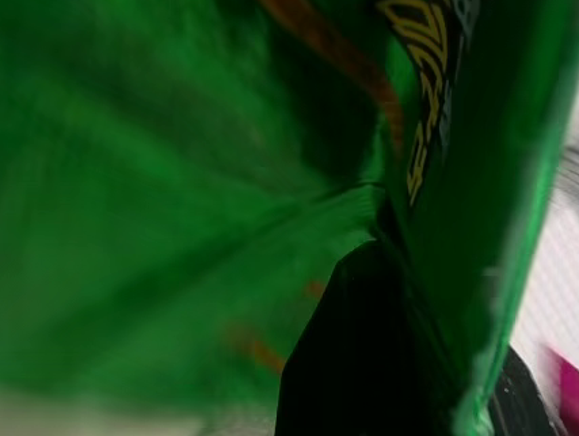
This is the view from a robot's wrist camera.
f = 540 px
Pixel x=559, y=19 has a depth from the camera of 79 mm.
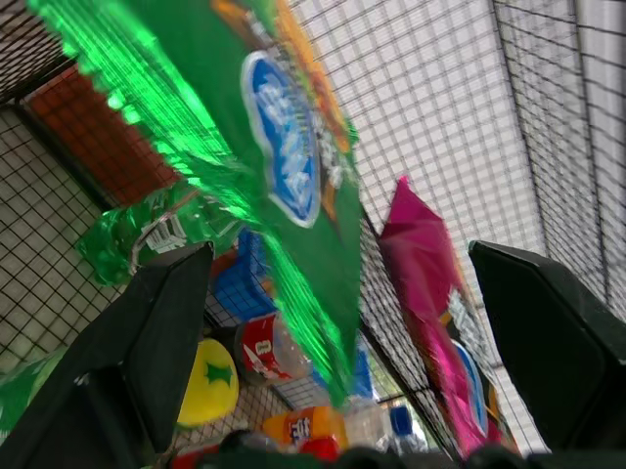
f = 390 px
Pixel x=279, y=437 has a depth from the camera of 349 mm.
